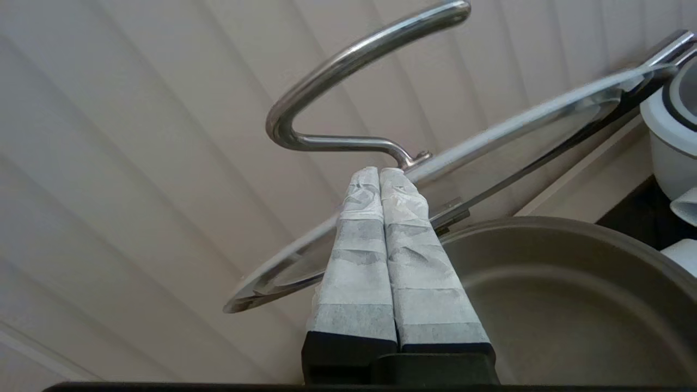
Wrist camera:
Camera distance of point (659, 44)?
0.497m
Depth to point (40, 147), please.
0.324m
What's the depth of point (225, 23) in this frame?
0.341m
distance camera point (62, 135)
0.326m
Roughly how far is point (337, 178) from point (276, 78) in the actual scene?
0.136m
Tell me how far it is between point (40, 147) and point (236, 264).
0.222m
